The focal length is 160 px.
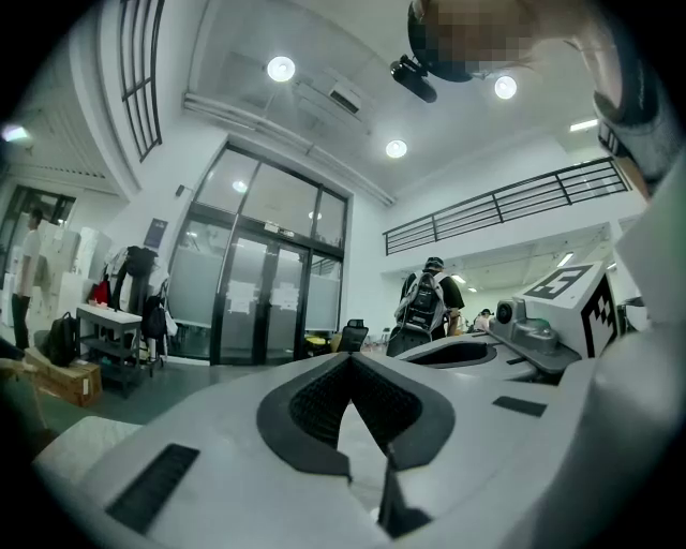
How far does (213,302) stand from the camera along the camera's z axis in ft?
7.218

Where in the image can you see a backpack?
(428,300)

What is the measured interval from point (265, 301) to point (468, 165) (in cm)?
530.6

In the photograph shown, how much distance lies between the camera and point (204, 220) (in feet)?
7.262

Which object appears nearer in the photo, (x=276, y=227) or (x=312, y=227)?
(x=276, y=227)

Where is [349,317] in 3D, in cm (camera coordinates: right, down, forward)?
(8.1, 96.7, 345.6)

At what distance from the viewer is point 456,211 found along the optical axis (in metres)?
3.062

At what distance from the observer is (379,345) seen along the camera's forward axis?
3235mm

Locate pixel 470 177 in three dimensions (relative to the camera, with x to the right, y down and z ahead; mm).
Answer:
(2785, -2169, 2807)

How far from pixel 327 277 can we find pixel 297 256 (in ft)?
2.735

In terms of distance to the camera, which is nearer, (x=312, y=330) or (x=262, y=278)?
(x=262, y=278)

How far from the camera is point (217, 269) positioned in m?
2.297

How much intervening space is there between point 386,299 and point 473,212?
2924mm

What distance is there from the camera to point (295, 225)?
11.066 feet

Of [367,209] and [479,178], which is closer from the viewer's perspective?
[479,178]

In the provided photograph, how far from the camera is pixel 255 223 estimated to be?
108.43 inches

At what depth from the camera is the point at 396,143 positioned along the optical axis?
297.5 centimetres

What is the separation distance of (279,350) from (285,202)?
10.087 feet
